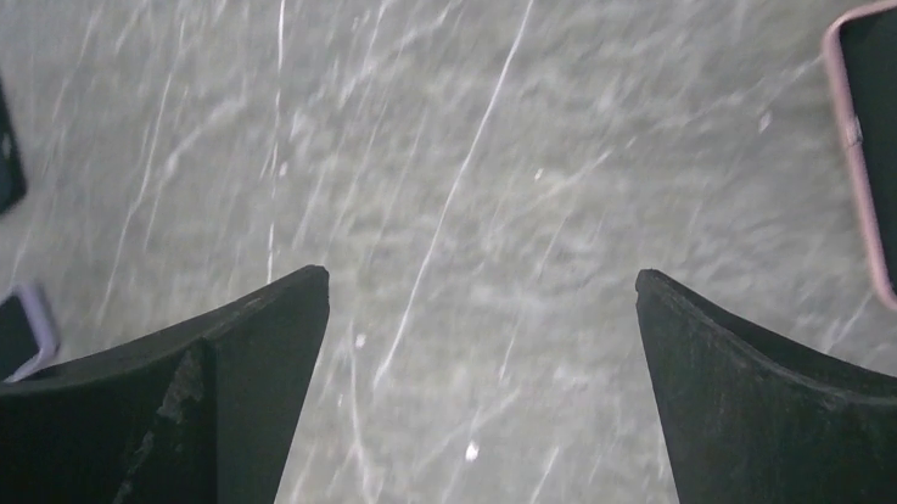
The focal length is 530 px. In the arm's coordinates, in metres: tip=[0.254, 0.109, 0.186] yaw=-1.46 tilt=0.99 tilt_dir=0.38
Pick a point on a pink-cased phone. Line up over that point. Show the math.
Pink-cased phone: pixel (868, 223)
Spot straight below the gripper: (603, 260)
Offset right in the picture ≈ 0.133 m
Offset up in the picture ≈ 0.020 m
Picture right, in the arm's axes = (cos(yaw), sin(yaw)) = (cos(-1.46), sin(-1.46)) = (0.111, -0.994)
Picture up, in the arm's axes = (-sin(yaw), cos(yaw)) = (0.994, 0.111)
Move = offset right · picture right + offset up · picture up = 0.133 · (0.111, -0.994) + 0.020 · (0.994, 0.111) = (0.035, -0.130) m
New position = tip + move = (0.254, 0.109) + (0.035, -0.130) = (0.289, -0.021) m
Distance to move = √(0.035² + (-0.130)²) = 0.135 m
Lined up before the move (within 0.02 m)? 0.135 ≥ 0.02, so no
